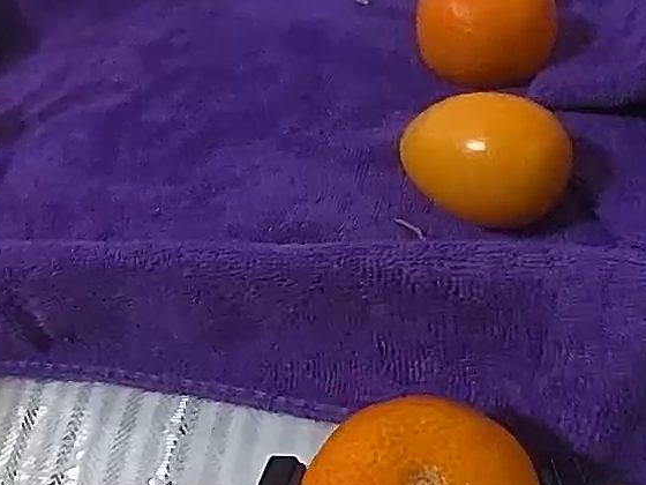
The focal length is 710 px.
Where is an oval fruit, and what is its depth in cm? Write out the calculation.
Pixel: (495, 158)
Endpoints: (463, 218), (509, 95)
Size in the image = sqrt((509 - 463)^2 + (218 - 95)^2) = 131 px
Real size: about 3.0 cm
Depth = focal length * real size / size in the image = 710 * 3.0 / 131 = 16.3 cm
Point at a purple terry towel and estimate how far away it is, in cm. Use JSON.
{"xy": [187, 206], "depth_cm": 19.5}
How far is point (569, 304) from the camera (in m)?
0.116
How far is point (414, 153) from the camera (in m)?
0.167
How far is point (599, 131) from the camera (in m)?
0.178
